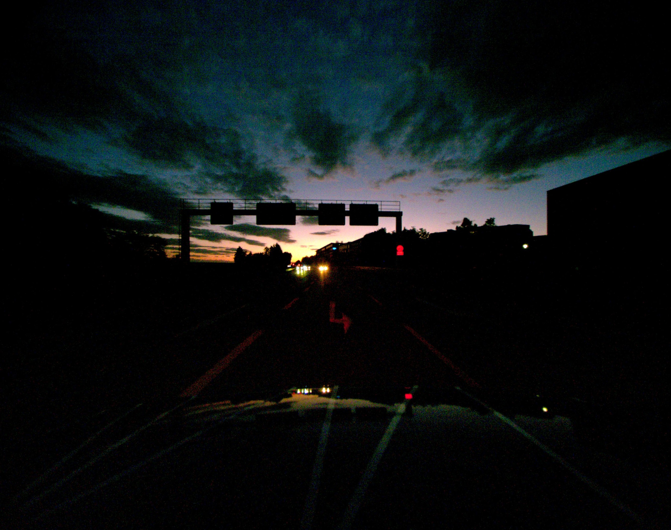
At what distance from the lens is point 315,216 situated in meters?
23.9

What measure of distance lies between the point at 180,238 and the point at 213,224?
128 inches

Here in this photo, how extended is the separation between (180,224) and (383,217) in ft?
66.1

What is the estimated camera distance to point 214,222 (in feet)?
78.5

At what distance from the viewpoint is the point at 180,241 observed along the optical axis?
22.9 m

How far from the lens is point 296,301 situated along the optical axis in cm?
1133

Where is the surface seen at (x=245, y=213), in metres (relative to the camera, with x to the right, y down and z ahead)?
(-9.02, -5.32, 23.17)

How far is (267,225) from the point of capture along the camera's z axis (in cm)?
2414

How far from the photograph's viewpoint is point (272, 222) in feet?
79.4

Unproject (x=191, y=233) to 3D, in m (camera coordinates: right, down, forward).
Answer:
(-14.79, -3.45, 23.99)

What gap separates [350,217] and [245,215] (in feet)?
34.8

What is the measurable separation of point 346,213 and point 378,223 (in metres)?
3.65

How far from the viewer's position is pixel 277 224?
2424 centimetres

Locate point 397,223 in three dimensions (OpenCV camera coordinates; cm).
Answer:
(616, -449, 2387)

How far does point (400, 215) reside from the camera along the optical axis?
23.8 metres

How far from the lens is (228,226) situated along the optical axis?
23.9 m
